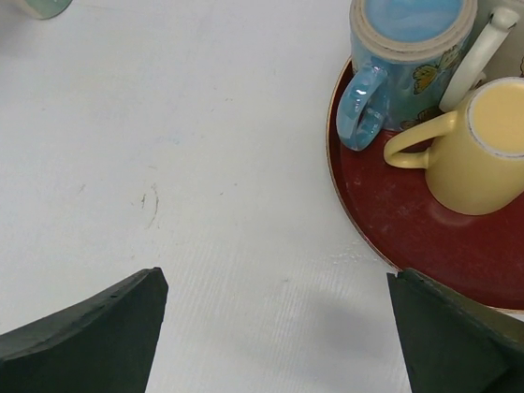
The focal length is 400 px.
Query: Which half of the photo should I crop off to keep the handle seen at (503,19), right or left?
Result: left
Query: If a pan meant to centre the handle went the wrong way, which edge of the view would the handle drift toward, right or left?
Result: right
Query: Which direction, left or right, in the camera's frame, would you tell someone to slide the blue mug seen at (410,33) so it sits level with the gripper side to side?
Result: left
